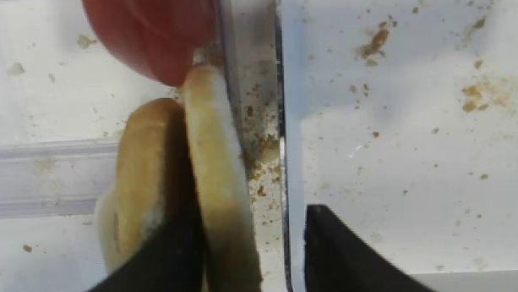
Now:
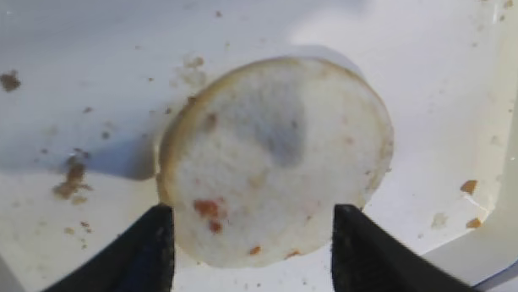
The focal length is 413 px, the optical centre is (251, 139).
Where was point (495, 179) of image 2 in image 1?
out of view
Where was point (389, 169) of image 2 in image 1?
out of view
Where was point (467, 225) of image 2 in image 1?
out of view
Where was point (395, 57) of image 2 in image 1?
out of view
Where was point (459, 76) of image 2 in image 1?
out of view
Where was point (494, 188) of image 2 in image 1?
out of view
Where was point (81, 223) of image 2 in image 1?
[364, 85]
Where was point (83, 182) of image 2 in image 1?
[381, 48]
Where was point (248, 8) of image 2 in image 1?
out of view
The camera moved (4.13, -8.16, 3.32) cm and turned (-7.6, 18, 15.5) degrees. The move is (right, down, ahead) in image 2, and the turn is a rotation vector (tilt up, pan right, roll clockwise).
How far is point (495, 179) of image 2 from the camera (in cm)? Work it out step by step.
Match in image 1: out of view, so can't triangulate
Estimated depth ≈ 22.9 cm
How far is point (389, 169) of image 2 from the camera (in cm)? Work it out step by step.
Match in image 1: out of view, so can't triangulate
Estimated depth ≈ 19.4 cm
